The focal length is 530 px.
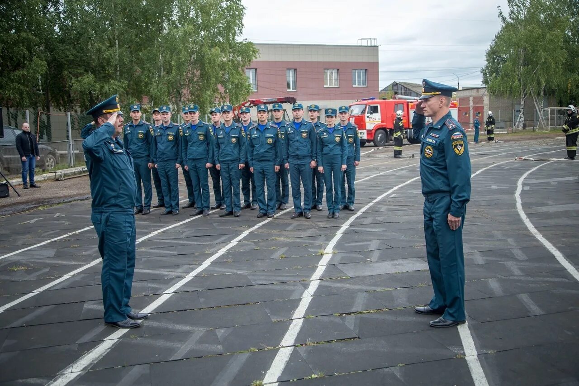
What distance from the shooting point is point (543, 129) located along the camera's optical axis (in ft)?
147

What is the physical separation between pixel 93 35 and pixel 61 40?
5.37 ft

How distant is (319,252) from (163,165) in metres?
5.22

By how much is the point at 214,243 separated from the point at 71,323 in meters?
3.43

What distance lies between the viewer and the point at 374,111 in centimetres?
3209

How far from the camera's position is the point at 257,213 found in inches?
448

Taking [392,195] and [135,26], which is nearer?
[392,195]

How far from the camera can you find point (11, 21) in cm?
2239

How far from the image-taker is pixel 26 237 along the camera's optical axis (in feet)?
31.1

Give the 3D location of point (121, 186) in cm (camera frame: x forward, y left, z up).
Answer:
(530, 170, 7)

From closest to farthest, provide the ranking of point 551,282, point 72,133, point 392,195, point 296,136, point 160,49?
point 551,282
point 296,136
point 392,195
point 72,133
point 160,49

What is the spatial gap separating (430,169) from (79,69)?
23.5 meters

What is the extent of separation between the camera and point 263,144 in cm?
1077

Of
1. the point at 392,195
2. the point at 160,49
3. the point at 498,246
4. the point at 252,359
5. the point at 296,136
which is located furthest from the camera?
the point at 160,49

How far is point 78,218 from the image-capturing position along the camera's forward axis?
11.2 m

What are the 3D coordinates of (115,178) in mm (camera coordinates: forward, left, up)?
(5273, 1750, 145)

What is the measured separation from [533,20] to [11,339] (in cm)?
4834

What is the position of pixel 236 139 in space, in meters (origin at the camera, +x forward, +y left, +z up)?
(11.05, 1.11, 1.13)

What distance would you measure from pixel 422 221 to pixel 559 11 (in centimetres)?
4383

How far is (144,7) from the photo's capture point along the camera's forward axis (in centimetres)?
2667

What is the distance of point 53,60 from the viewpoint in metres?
25.1

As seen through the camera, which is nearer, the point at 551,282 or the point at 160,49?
the point at 551,282

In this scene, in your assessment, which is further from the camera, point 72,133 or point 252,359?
point 72,133
